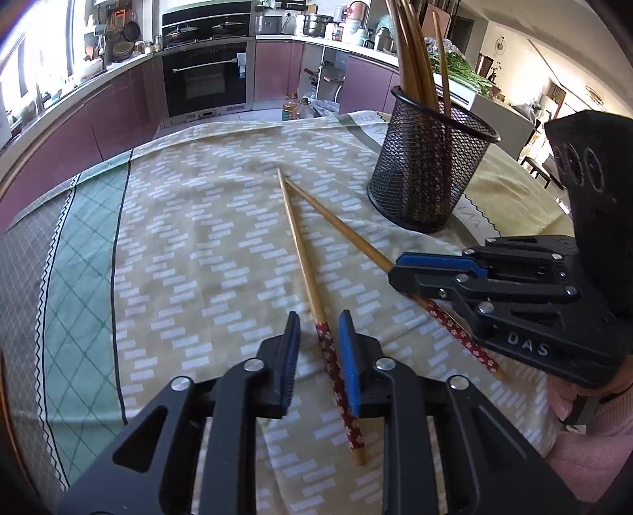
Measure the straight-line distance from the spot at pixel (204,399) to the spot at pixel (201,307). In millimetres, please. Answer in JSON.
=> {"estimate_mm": 72}
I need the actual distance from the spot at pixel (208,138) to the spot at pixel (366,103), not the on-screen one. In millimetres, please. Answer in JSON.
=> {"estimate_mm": 1097}
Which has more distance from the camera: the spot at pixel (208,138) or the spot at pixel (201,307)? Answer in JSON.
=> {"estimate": "spot at pixel (208,138)"}
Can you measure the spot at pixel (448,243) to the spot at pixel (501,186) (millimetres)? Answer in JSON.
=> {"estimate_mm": 204}
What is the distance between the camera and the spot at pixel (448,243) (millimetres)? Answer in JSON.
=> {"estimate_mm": 184}
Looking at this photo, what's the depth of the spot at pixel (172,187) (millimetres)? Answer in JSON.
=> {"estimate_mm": 181}
